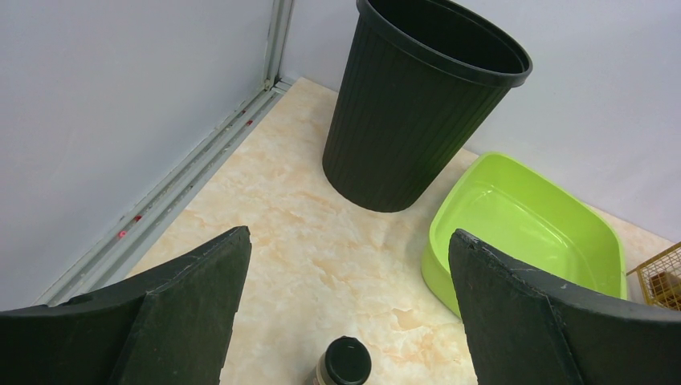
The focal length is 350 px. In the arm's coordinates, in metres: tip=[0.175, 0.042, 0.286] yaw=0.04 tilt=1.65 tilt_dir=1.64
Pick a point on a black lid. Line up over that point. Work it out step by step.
Black lid: pixel (348, 358)
Where the gripper would land: below the picture
Gap right in the picture ≈ 0.058 m
Gap up in the picture ≈ 0.014 m
Picture right, in the arm's axes = (cos(yaw), sin(yaw)) = (cos(0.04), sin(0.04)) = (0.999, 0.040)
Picture up, in the arm's axes = (-sin(yaw), cos(yaw)) = (-0.040, 0.999)
Move = gap right × picture right + gap up × picture up = 0.058 × (0.999, 0.040) + 0.014 × (-0.040, 0.999) = (0.057, 0.016) m
New position = tip + move = (0.175, 0.042) + (0.057, 0.016) = (0.232, 0.058) m
Length of the move = √(0.057² + 0.016²) = 0.059 m
Lined up before moving (within 0.02 m)? 0.059 ≥ 0.02, so no
